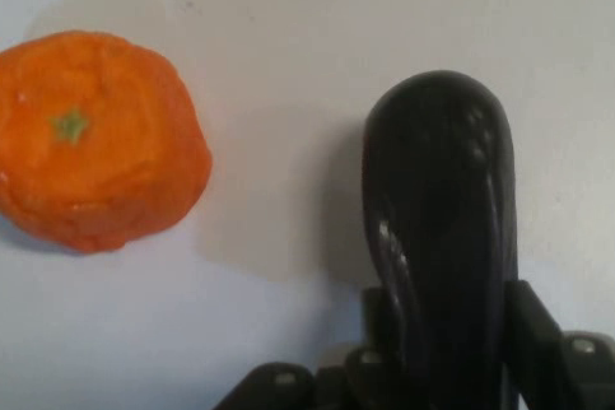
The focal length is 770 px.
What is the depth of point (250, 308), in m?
0.24
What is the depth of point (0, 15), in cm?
25.2
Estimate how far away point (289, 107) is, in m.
0.25
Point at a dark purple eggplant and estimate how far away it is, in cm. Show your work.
Pixel: (437, 161)
Endpoints: (374, 263), (515, 258)
Size in pixels = √((515 - 374)² + (263 - 258)²) = 141 px
Physical size ≈ 3.4 cm
Depth = focal length × physical size / size in pixels = 770 × 3.4 / 141 = 18.6 cm
